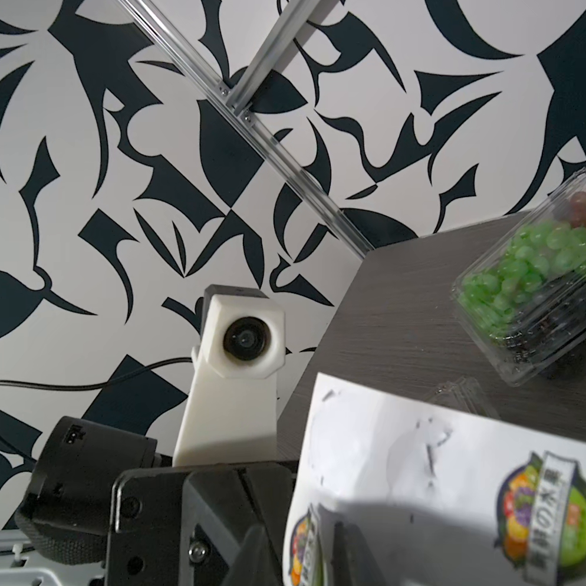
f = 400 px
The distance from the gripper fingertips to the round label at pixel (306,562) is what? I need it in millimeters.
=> 7
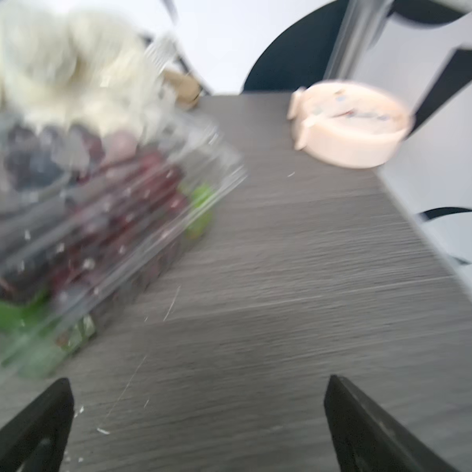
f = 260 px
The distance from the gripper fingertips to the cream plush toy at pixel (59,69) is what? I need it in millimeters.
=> 237
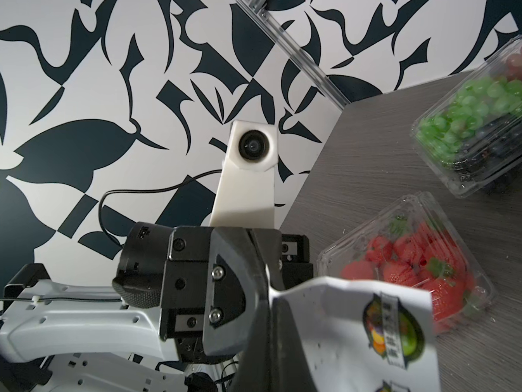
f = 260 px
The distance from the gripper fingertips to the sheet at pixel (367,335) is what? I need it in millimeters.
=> 32
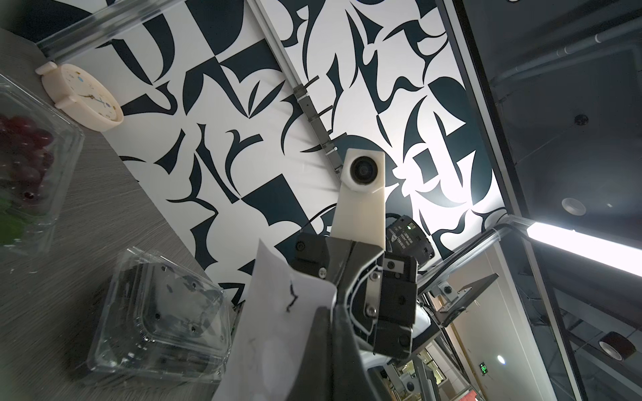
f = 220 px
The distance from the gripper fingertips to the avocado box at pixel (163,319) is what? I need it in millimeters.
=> 312
